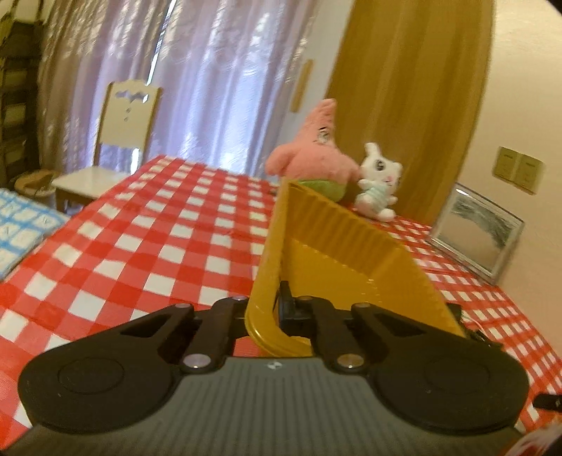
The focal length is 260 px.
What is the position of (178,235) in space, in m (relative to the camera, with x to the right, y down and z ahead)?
(-0.121, 0.018, 0.317)

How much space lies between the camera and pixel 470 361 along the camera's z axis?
0.047 m

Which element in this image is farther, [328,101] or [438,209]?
[438,209]

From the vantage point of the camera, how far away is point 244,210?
45.2 centimetres

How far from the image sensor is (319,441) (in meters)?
0.034

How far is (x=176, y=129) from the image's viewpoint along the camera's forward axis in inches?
53.60

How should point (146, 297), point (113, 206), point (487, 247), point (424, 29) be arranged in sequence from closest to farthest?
point (146, 297)
point (113, 206)
point (487, 247)
point (424, 29)

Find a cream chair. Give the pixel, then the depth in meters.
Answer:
(112, 140), 1.253 meters

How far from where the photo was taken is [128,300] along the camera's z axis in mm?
196

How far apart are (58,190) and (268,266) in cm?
136.3

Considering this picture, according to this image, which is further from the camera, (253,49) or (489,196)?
(253,49)

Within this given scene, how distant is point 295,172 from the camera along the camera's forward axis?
1.751ft

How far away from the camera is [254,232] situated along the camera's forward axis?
0.393m

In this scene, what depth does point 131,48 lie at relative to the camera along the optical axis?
1110mm

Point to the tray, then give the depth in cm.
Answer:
(351, 253), 32.9 cm

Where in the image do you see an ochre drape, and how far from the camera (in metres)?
[404,88], 0.575 metres

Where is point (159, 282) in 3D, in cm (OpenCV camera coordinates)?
(-11.1, 5.9, 23.3)

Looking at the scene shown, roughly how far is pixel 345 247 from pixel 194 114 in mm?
1316

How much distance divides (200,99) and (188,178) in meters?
1.024

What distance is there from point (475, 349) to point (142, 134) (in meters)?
1.515
